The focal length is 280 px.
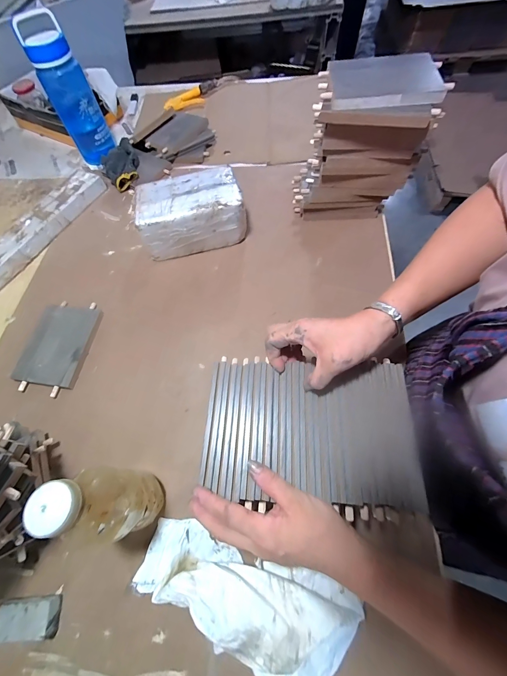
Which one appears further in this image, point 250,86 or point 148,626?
point 250,86

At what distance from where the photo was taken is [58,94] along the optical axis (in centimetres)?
65.1

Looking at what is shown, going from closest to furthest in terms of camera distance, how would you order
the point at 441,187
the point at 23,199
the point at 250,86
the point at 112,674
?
the point at 112,674 → the point at 23,199 → the point at 250,86 → the point at 441,187

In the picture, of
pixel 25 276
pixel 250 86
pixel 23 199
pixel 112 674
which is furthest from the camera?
pixel 250 86

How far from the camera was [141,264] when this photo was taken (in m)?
0.59

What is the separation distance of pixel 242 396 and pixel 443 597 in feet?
0.82

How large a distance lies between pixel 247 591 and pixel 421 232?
6.819ft

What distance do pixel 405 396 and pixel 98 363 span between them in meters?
0.48

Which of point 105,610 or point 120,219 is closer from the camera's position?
point 105,610

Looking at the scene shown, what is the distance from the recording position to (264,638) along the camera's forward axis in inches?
11.75

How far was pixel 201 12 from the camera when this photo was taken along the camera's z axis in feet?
4.13

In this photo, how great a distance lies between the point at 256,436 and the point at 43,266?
24.63 inches

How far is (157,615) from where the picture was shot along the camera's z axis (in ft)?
1.16

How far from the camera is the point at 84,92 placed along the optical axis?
0.67 meters

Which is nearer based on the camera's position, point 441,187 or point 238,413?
point 238,413

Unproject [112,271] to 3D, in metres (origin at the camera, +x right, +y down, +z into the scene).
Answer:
(-0.308, -0.144, 0.586)

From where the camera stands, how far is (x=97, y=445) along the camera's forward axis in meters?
0.45

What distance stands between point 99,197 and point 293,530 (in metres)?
0.80

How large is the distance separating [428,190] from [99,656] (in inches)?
95.61

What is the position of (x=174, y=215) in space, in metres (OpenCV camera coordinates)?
(-0.149, -0.226, 0.508)

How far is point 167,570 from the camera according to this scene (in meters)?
0.34

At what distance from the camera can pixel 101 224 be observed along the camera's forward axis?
25.89 inches

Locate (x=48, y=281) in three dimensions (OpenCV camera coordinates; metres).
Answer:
(-0.452, -0.125, 0.590)
